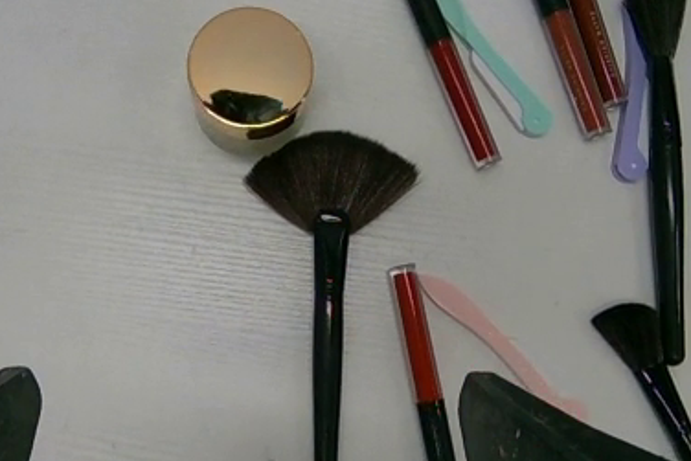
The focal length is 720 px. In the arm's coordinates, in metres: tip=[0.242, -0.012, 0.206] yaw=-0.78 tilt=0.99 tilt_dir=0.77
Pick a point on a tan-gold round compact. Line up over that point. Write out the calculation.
Tan-gold round compact: at (250, 74)
Spot straight below the gripper: (247, 383)
Error right in the image: about 0.000 m
Error up in the image: about 0.132 m
Image right, in the arm's axes = (cos(yaw), sin(yaw)) = (cos(-0.78), sin(-0.78)) = (0.711, -0.703)
Image up, in the arm's axes = (-sin(yaw), cos(yaw)) = (0.703, 0.711)
Move = error right * image right + error up * image up = 0.000 * (0.711, -0.703) + 0.132 * (0.703, 0.711) = (0.093, 0.094) m
Goal = tip + move = (0.242, -0.012) + (0.093, 0.094) = (0.335, 0.082) m
Distance to move = sqrt(0.093^2 + 0.094^2) = 0.132 m
Lined up already (within 0.02 m)? 0.132 >= 0.02, so no
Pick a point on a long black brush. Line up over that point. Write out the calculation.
Long black brush: at (664, 180)
Spot straight below the gripper: (247, 383)
Error right in the image: about 0.200 m
Error up in the image: about 0.099 m
Image right, in the arm's axes = (cos(yaw), sin(yaw)) = (cos(-0.78), sin(-0.78)) = (0.711, -0.703)
Image up, in the arm's axes = (-sin(yaw), cos(yaw)) = (0.703, 0.711)
Move = error right * image right + error up * image up = 0.200 * (0.711, -0.703) + 0.099 * (0.703, 0.711) = (0.212, -0.070) m
Goal = tip + move = (0.242, -0.012) + (0.212, -0.070) = (0.454, -0.082) m
Distance to move = sqrt(0.212^2 + (-0.070)^2) = 0.223 m
Lined up already (within 0.02 m)? 0.223 >= 0.02, so no
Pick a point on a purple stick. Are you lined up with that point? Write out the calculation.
Purple stick: at (631, 125)
Spot straight below the gripper: (247, 383)
Error right in the image: about 0.188 m
Error up in the image: about 0.128 m
Image right, in the arm's axes = (cos(yaw), sin(yaw)) = (cos(-0.78), sin(-0.78)) = (0.711, -0.703)
Image up, in the arm's axes = (-sin(yaw), cos(yaw)) = (0.703, 0.711)
Move = error right * image right + error up * image up = 0.188 * (0.711, -0.703) + 0.128 * (0.703, 0.711) = (0.224, -0.041) m
Goal = tip + move = (0.242, -0.012) + (0.224, -0.041) = (0.466, -0.053) m
Distance to move = sqrt(0.224^2 + (-0.041)^2) = 0.228 m
Lined up (within 0.02 m)? 0.228 >= 0.02, so no
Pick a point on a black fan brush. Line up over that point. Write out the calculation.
Black fan brush: at (324, 327)
Spot straight below the gripper: (247, 383)
Error right in the image: about 0.035 m
Error up in the image: about 0.027 m
Image right, in the arm's axes = (cos(yaw), sin(yaw)) = (cos(-0.78), sin(-0.78)) = (0.711, -0.703)
Image up, in the arm's axes = (-sin(yaw), cos(yaw)) = (0.703, 0.711)
Move = error right * image right + error up * image up = 0.035 * (0.711, -0.703) + 0.027 * (0.703, 0.711) = (0.044, -0.005) m
Goal = tip + move = (0.242, -0.012) + (0.044, -0.005) = (0.286, -0.017) m
Distance to move = sqrt(0.044^2 + (-0.005)^2) = 0.044 m
Lined up already (within 0.02 m)? 0.044 >= 0.02, so no
